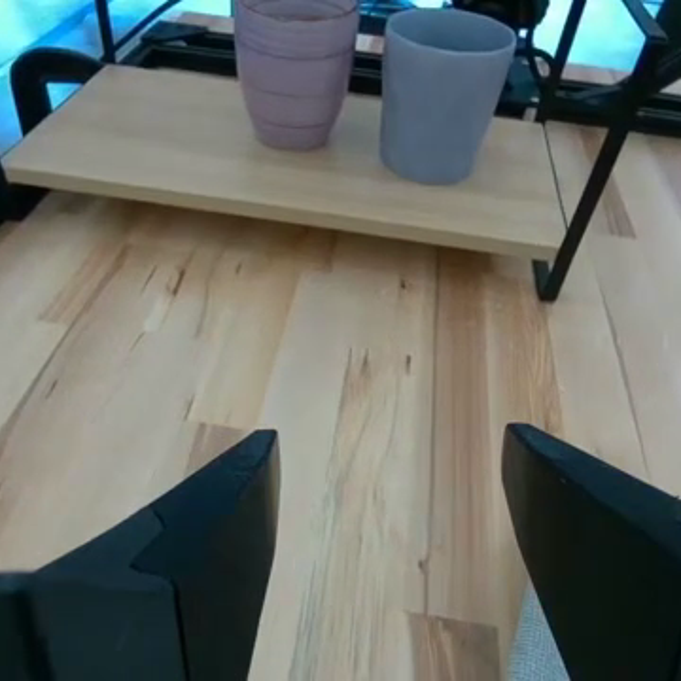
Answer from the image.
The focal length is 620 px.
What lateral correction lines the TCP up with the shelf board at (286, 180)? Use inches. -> 1.7 in to the left
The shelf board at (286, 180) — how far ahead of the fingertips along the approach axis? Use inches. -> about 14.0 in
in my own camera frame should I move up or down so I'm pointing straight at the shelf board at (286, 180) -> up
